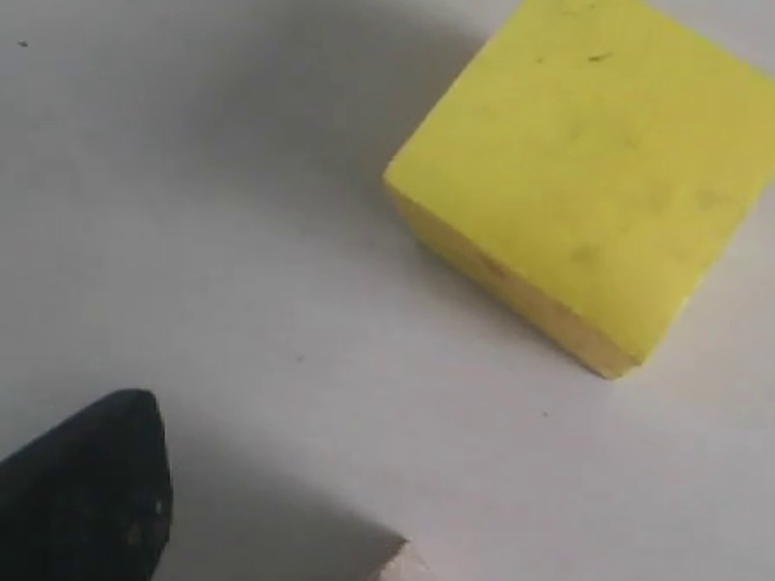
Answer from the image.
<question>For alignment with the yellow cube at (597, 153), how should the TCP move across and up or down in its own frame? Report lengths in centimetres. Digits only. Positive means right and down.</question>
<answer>2, -3</answer>
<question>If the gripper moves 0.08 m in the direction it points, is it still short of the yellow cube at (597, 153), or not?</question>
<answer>no</answer>
